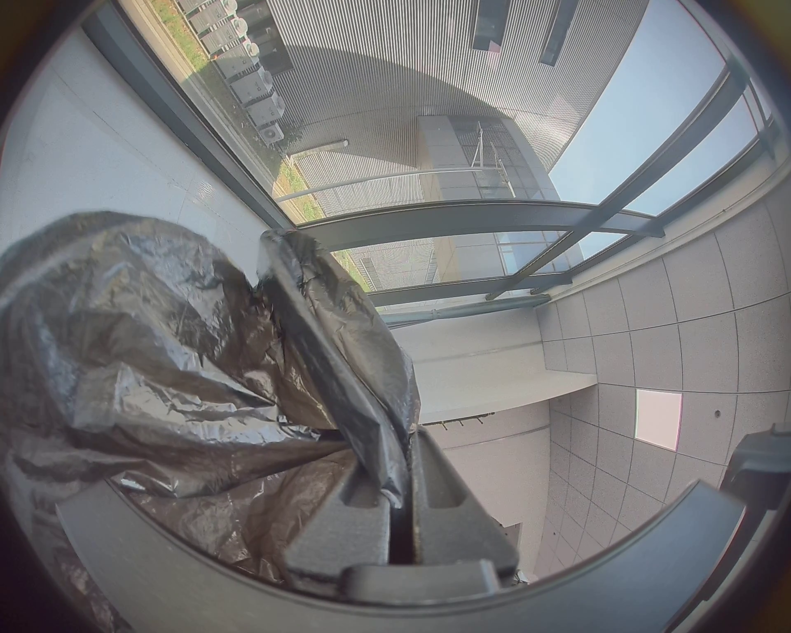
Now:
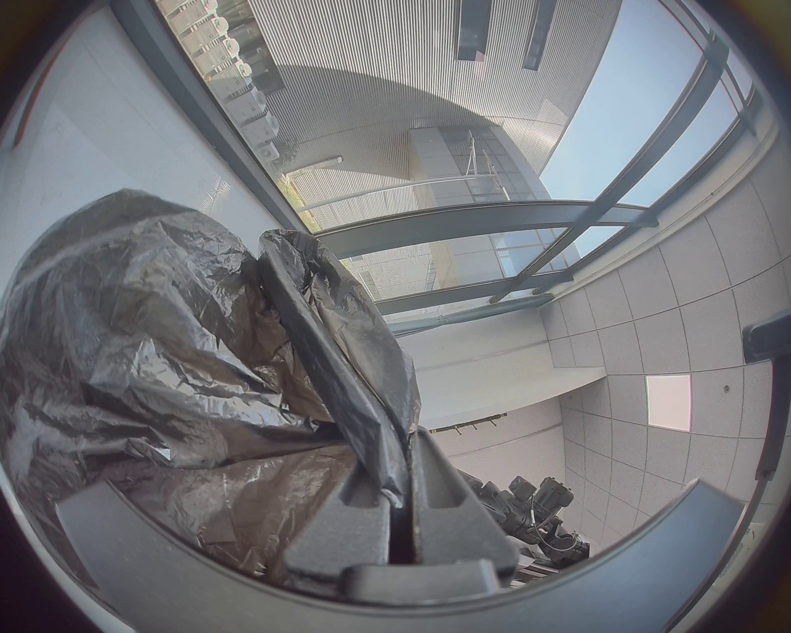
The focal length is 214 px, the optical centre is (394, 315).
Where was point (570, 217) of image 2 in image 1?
[572, 220]
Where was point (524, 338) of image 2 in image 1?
[519, 338]
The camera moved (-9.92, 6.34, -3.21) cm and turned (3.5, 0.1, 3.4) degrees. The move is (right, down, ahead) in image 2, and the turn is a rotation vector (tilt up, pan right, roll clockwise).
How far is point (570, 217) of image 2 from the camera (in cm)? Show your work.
Match in image 1: (572, 220)
Lens distortion: too large to triangulate
Depth by eye ~ 107.1 cm
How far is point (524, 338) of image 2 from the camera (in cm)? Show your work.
Match in image 1: (519, 338)
Lens distortion: too large to triangulate
Depth by eye ~ 323.3 cm
